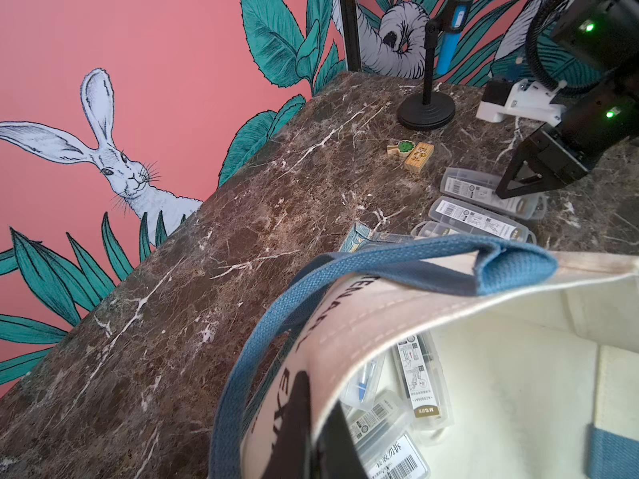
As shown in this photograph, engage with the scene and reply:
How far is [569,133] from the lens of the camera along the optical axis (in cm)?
28.7

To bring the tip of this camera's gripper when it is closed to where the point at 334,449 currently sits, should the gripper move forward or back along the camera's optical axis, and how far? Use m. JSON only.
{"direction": "back", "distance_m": 0.033}

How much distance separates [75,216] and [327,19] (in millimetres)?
710

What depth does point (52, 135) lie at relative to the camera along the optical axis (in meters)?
0.38

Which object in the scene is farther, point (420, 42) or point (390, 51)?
point (390, 51)

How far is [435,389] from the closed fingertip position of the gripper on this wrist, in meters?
0.23

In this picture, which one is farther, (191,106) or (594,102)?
(191,106)

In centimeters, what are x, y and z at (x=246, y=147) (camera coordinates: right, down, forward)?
(-17.7, -21.1, 64.3)

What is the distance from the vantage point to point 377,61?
0.82 meters

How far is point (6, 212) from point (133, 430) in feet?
1.12

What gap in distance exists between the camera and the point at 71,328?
493 mm

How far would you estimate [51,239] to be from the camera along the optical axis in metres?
0.42

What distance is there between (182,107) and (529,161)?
55.9cm

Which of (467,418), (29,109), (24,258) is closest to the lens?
(467,418)

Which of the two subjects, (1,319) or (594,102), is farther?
(1,319)

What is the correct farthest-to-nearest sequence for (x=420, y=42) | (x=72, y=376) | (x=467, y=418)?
(x=420, y=42) > (x=72, y=376) > (x=467, y=418)

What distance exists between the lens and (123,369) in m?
0.43

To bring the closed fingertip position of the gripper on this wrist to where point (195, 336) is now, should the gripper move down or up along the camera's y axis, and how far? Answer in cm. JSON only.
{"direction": "down", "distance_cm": 9.6}

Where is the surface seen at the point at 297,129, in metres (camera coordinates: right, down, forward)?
(-0.058, -0.266, 0.682)

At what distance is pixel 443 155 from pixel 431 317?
19.95 inches

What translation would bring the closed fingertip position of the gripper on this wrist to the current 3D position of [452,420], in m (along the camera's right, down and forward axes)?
(0.129, 0.114, 0.168)

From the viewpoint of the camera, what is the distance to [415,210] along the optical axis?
0.46m

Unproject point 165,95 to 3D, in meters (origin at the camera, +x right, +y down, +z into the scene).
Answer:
(-0.277, -0.244, 0.471)

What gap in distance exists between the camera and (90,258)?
0.47 meters

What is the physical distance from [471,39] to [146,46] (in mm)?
699

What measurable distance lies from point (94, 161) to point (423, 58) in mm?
809

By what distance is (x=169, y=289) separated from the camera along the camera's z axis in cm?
49.3
